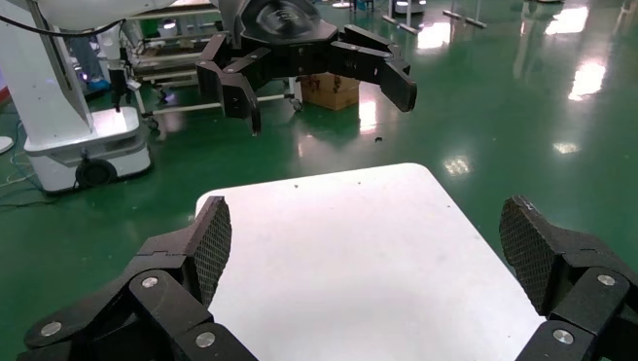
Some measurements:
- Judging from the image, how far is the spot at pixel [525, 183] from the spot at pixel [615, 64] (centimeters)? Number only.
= 213
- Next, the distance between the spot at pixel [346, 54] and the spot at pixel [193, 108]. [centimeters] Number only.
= 272
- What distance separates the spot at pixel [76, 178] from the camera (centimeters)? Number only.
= 214
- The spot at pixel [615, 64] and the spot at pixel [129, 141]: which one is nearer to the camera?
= spot at pixel [129, 141]
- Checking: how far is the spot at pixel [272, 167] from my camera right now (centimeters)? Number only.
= 230
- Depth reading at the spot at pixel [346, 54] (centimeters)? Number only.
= 31
